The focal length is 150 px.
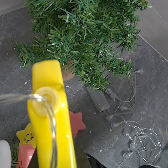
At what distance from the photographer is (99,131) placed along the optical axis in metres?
0.419

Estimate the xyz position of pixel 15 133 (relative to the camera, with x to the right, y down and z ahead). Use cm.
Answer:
(-16.6, 11.1, 34.6)

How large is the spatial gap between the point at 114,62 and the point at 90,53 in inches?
4.66

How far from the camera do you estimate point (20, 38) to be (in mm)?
456

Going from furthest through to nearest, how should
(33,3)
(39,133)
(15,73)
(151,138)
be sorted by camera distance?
1. (151,138)
2. (15,73)
3. (33,3)
4. (39,133)

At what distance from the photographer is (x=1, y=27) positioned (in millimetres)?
449

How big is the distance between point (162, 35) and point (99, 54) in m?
0.435

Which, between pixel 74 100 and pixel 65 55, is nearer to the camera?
pixel 65 55

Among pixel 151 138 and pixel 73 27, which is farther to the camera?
pixel 151 138

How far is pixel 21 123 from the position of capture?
0.360m

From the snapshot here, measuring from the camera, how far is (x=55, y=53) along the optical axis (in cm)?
23.4

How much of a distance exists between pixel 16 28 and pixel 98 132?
40.4 cm

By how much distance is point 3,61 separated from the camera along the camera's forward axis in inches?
15.96

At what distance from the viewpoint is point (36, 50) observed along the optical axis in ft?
0.909

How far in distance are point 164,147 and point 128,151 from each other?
0.353 ft

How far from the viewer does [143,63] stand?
1.885 feet

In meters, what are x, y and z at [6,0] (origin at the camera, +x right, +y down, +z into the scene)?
(-0.283, -0.288, 0.480)
